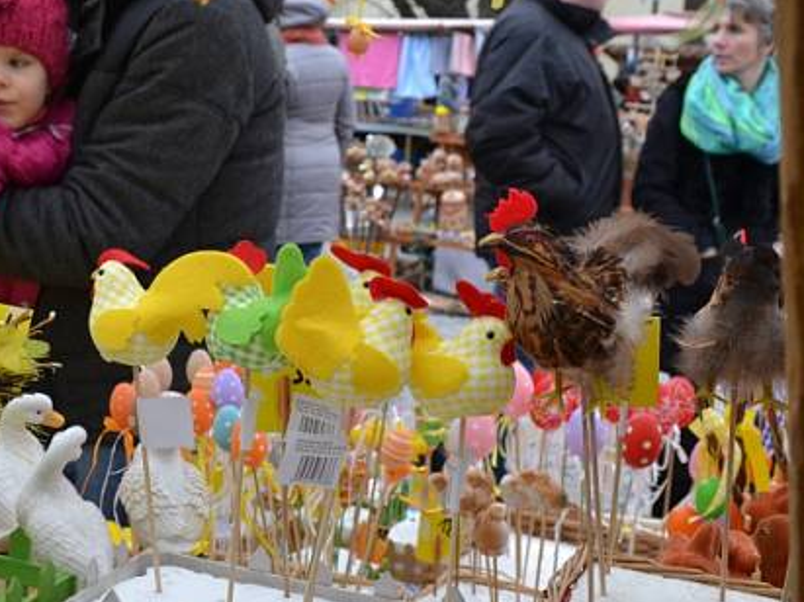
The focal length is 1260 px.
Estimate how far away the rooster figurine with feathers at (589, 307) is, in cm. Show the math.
Endpoints: (490, 212), (654, 313)
Actual size ~ 14.0 cm
Size in the image = sqrt((654 - 490)**2 + (313 - 212)**2) = 193 px
Distance from the camera = focal length * actual size / size in the image = 1260 * 14.0 / 193 = 91.4 cm
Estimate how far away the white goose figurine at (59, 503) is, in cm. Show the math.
Endpoints: (56, 434), (94, 584)
Actual size ~ 14.1 cm
Size in the image = sqrt((94 - 56)**2 + (584 - 434)**2) = 155 px
Distance from the camera = focal length * actual size / size in the image = 1260 * 14.1 / 155 = 114.6 cm
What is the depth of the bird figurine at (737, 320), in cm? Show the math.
Endpoints: (740, 243), (741, 397)
Actual size ~ 12.8 cm
Size in the image = sqrt((741 - 740)**2 + (397 - 243)**2) = 154 px
Distance from the camera = focal length * actual size / size in the image = 1260 * 12.8 / 154 = 104.7 cm
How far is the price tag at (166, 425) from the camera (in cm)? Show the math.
Endpoints: (137, 421), (194, 421)
Actual size ~ 4.8 cm
Size in the image = 194 - 137 = 57 px
Distance from the camera = focal length * actual size / size in the image = 1260 * 4.8 / 57 = 106.1 cm
